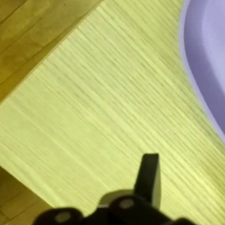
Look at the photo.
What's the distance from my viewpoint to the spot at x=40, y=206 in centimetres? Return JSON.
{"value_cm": 127.4}

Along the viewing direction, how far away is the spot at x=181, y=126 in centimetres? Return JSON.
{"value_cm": 28.2}

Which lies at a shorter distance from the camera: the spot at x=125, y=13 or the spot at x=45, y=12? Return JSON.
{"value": "spot at x=125, y=13"}

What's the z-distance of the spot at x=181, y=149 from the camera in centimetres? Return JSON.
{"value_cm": 28.9}

